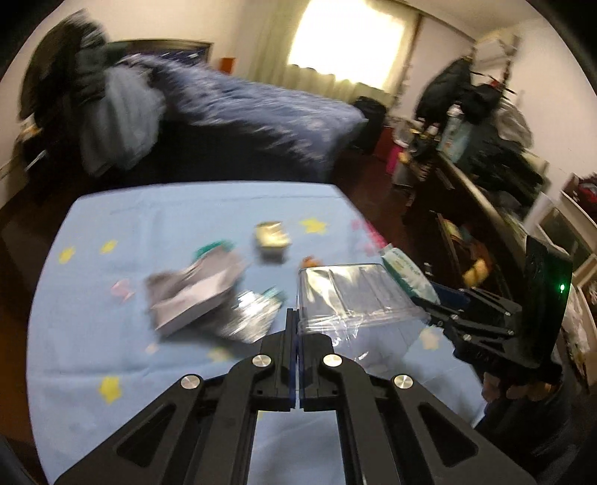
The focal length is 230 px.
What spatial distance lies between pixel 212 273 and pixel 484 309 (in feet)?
0.971

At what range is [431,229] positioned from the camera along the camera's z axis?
3.536ft

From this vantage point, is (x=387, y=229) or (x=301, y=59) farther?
(x=301, y=59)

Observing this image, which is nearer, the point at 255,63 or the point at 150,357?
the point at 150,357

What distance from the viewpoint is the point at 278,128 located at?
0.638 m

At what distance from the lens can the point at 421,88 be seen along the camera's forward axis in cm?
199.8

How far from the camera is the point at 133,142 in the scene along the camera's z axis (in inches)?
19.08

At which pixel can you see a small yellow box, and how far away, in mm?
(272, 239), 306 mm

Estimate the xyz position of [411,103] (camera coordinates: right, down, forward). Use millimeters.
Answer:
(1516, -1994, 2199)

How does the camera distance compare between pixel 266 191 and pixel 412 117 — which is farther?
pixel 412 117

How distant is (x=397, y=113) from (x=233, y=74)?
2.361 metres

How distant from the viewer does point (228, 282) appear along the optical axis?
222mm

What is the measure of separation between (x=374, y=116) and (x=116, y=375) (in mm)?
3099

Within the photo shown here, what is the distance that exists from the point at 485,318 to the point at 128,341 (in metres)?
0.367

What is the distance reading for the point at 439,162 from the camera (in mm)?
1185

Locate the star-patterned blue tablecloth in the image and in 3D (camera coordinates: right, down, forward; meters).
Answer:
(156, 220), at (-0.210, -0.054, 0.300)

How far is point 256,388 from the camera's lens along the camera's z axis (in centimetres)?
6.8

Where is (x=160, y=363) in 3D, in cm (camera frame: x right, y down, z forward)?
(-12.7, 10.2, 17.2)

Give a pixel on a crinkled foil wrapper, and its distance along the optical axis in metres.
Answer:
[250,317], 0.219 metres

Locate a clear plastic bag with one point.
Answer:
(350, 295)

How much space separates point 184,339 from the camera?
198mm
